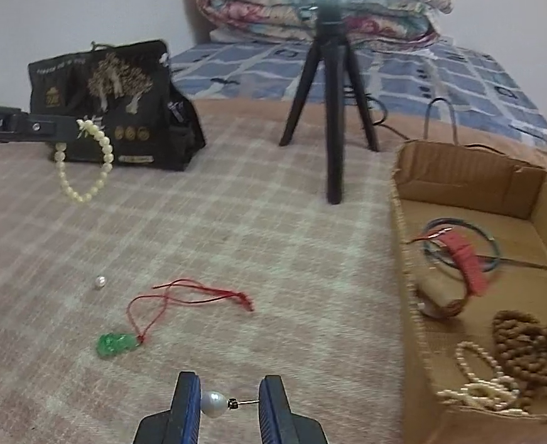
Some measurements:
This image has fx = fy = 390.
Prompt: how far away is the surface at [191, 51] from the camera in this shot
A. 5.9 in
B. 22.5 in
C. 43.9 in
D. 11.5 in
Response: C

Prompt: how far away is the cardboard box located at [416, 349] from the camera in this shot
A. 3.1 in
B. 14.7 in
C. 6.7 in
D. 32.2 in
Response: C

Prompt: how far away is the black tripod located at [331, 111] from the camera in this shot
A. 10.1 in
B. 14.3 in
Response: B

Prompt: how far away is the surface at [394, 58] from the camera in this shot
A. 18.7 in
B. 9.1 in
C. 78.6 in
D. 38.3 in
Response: D

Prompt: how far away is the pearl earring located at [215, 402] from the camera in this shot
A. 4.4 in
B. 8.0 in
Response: A

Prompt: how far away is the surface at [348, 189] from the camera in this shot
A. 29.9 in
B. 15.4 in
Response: B

